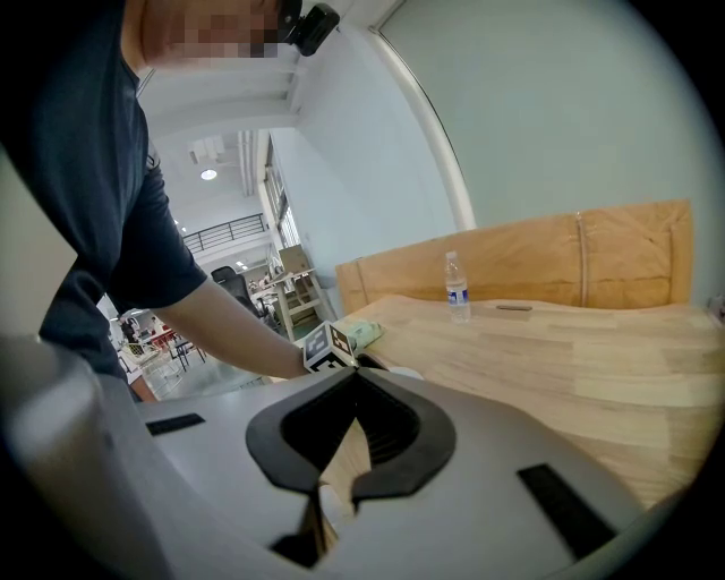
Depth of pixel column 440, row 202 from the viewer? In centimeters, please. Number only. 67.1
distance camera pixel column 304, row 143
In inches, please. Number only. 60.0
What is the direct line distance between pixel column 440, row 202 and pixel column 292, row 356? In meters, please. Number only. 0.783
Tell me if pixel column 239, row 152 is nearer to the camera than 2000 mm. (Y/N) N
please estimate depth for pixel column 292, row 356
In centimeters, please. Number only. 28.3
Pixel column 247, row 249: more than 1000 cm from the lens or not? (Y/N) N
